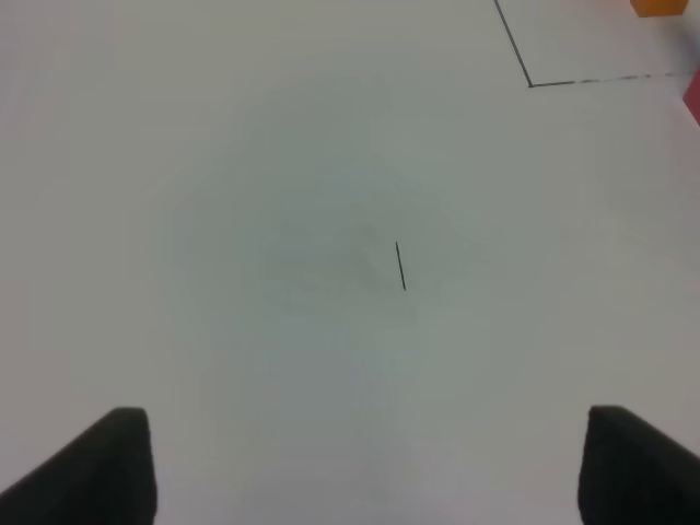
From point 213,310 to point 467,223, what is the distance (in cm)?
17.5

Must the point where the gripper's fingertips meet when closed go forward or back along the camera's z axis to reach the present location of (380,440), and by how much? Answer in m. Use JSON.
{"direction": "forward", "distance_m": 0.233}

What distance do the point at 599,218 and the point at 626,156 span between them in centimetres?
6.3

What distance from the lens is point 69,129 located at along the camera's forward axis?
504 millimetres

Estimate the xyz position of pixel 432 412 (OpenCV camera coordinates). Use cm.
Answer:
(4.2, 8.0, 36.5)

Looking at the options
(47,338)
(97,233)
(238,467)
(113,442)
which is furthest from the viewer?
(97,233)

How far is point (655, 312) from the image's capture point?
15.75 inches

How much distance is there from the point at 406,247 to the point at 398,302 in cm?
4.3

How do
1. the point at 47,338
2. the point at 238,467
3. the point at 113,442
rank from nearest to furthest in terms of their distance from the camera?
the point at 113,442
the point at 238,467
the point at 47,338

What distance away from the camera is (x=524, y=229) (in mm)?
439

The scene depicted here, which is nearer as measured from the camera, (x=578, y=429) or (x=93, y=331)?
(x=578, y=429)

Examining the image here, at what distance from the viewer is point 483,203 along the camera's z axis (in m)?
0.453

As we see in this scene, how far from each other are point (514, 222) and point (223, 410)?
223mm

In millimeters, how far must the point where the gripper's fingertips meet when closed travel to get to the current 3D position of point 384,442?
241

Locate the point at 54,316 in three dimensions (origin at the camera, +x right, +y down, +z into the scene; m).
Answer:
(-0.183, 0.030, 0.405)

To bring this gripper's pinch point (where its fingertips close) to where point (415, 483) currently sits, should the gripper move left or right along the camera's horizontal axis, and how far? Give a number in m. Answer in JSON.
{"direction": "right", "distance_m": 0.027}

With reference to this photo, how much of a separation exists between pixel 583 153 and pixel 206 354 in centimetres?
29.7

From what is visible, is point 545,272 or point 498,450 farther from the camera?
point 545,272

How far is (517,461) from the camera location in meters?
0.349

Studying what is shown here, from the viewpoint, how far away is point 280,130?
1.640 ft

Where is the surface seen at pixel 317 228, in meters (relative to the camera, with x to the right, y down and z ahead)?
(-0.026, -0.026, 0.444)

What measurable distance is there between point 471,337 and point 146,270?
0.685 ft

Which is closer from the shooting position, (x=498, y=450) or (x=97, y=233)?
(x=498, y=450)

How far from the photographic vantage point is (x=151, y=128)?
503 millimetres

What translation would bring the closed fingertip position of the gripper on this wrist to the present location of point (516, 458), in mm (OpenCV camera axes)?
(81, 70, 226)

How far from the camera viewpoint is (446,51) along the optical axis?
550mm

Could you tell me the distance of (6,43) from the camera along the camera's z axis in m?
0.569
